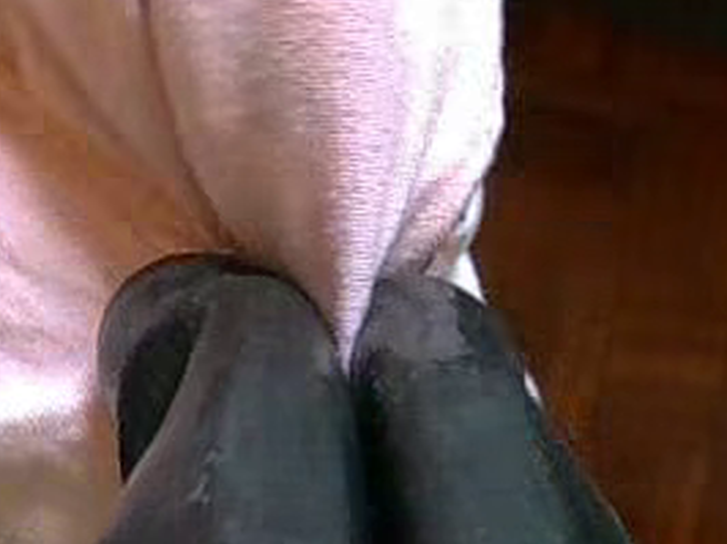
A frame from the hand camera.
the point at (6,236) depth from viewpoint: 10.7 centimetres.
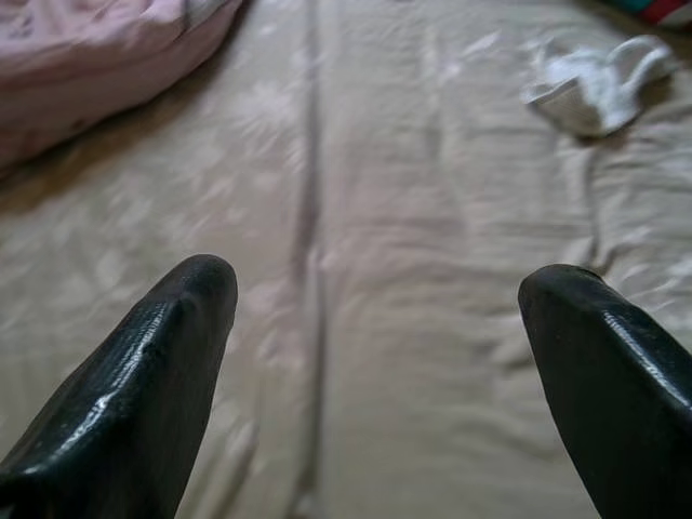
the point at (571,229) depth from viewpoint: 44.6 centimetres.
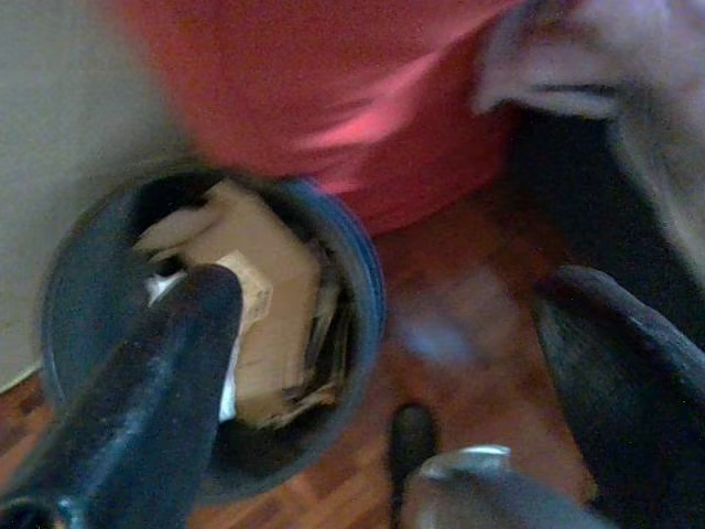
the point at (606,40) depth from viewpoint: 29.0 centimetres.
